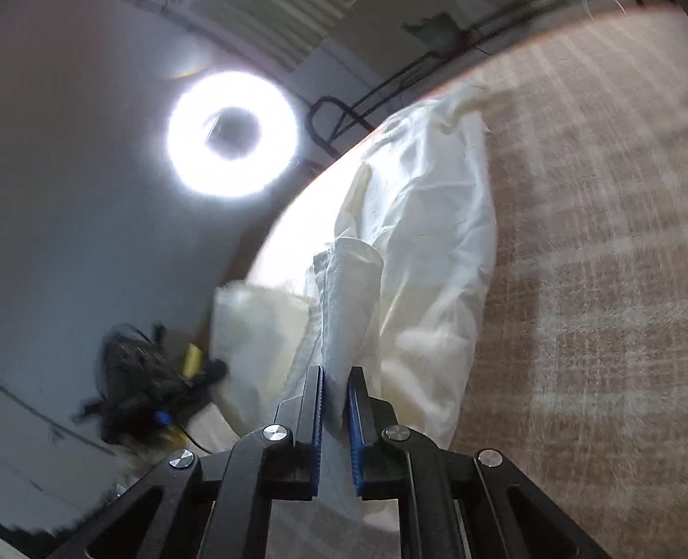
Looking at the surface at (313,74) and the surface at (195,52), the camera sits closer to the surface at (195,52).
In this image, the depth of the surface at (181,415) is roughly 29.1 centimeters.
In camera coordinates, the surface at (91,192) has a depth of 168.1 centimeters.
Of the surface at (491,344) and the surface at (293,475), the more remote from the camera is the surface at (491,344).
